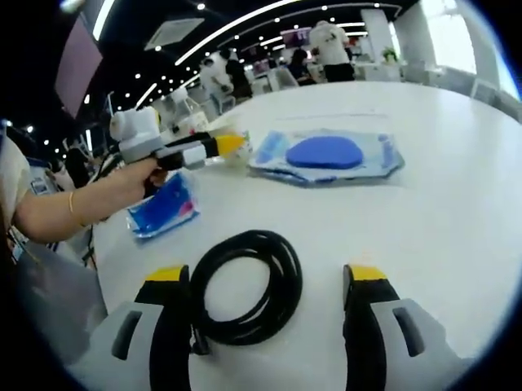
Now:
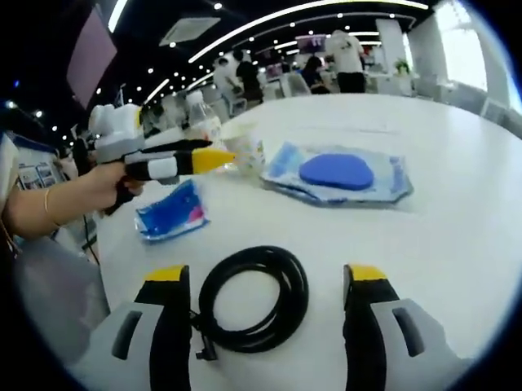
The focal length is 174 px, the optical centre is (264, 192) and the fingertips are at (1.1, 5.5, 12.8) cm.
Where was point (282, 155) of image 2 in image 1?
[268, 143]
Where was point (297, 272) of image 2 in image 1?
[288, 256]
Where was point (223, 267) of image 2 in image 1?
[213, 254]
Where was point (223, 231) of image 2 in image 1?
[212, 221]
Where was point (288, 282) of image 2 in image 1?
[280, 267]
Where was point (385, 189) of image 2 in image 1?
[375, 165]
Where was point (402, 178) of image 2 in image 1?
[392, 153]
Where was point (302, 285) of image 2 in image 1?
[294, 270]
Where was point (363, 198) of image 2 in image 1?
[353, 175]
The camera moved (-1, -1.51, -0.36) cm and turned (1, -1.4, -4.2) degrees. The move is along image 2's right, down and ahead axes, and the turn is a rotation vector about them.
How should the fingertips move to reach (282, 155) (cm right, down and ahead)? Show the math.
In image 1: (268, 143)
Lens distortion: small
Corrected for the turn = (268, 143) rotated by (-1, 1.4, 4.2) degrees = (276, 147)
Parallax in y = 147 − 155 = -8 px, too small to triangulate
Depth by eye ≈ 28.6 cm
Right of the camera = (x − centre x) × depth ÷ focal length = (282 − 264) × 28.6 ÷ 174 = 3.0 cm
Down from the camera = (y − centre y) × depth ÷ focal length = (155 − 192) × 28.6 ÷ 174 = -6.1 cm
From the fingertips = (right, down, depth) − fingertips = (3.0, -6.1, 28.6) − (1.1, 5.5, 12.8) = (1.9, -11.6, 15.8) cm
Between the fingers? no
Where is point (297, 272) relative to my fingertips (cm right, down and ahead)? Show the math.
In image 1: (288, 256)
Lens distortion: too large to triangulate
Depth by eye ≈ 13.7 cm
Right of the camera ≈ 2.8 cm
Down from the camera ≈ 7.0 cm
From the fingertips = (right, down, depth) − fingertips = (2.8, 7.0, 13.7) − (1.1, 5.5, 12.8) = (1.7, 1.5, 0.9) cm
Between the fingers? maybe
